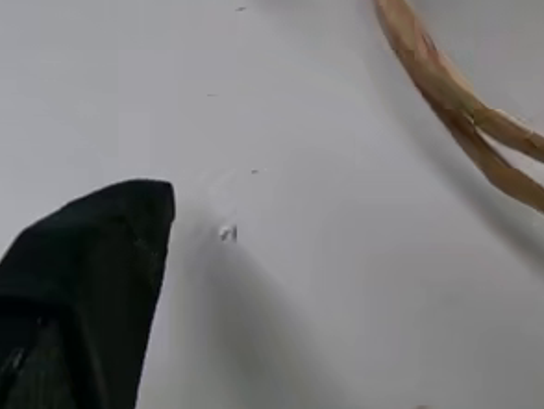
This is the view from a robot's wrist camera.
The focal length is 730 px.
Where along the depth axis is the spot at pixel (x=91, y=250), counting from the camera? 3.1 in
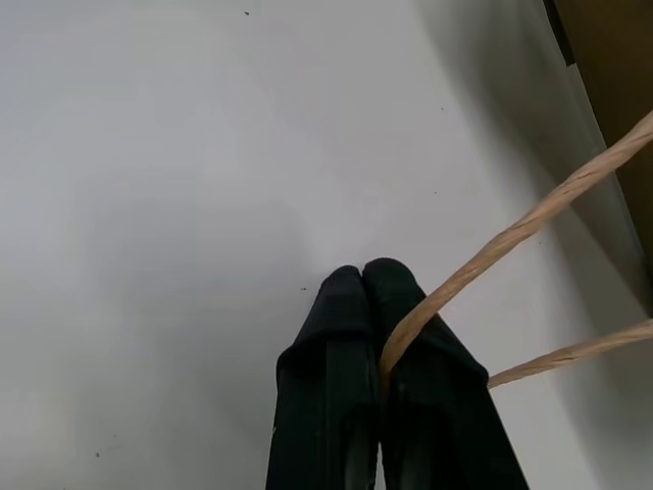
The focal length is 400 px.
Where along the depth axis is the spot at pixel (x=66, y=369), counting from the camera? 3.5 in
